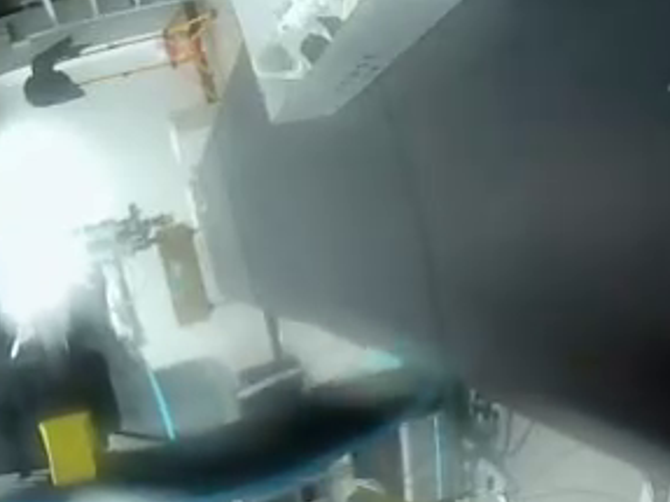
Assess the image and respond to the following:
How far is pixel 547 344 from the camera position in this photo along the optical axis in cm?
42.6

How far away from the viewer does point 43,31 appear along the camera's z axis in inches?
163.26

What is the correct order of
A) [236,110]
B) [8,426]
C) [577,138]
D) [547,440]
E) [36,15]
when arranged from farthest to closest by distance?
[36,15]
[547,440]
[236,110]
[577,138]
[8,426]

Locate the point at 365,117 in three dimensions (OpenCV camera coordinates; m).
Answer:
(0.048, -0.179, 0.658)

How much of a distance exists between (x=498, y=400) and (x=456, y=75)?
0.335 metres

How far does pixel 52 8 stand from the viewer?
13.122 feet

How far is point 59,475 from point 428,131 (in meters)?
0.483

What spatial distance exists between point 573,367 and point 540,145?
0.185m

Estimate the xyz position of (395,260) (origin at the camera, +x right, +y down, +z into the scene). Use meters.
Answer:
(0.086, 0.011, 0.691)

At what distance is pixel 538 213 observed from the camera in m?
0.409

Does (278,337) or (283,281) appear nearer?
(283,281)

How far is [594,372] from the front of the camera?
37.0 centimetres

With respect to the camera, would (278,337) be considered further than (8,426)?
Yes

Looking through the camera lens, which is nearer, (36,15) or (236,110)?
(236,110)

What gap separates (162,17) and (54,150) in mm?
1812

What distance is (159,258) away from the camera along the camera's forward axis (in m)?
4.218

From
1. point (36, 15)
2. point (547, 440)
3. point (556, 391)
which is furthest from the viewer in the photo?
point (36, 15)

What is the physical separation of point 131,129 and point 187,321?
195.0 centimetres

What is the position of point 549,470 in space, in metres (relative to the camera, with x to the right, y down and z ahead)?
(0.790, 0.682, 1.464)

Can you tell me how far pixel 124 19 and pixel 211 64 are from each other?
102.9cm

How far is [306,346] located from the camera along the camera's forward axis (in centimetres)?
405.3

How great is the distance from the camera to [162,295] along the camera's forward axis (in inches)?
165.77

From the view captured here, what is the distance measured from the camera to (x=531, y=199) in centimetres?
41.3
